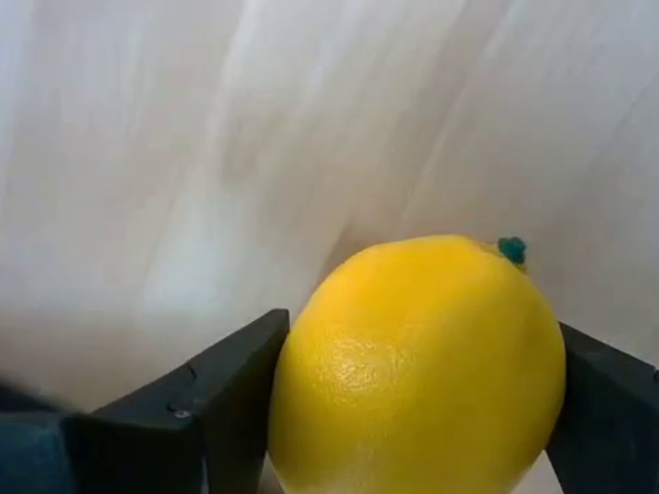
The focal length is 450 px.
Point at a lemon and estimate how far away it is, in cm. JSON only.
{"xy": [419, 395], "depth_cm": 6.9}
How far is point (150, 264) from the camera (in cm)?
13.6
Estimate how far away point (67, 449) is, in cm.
3.6
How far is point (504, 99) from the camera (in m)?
0.109
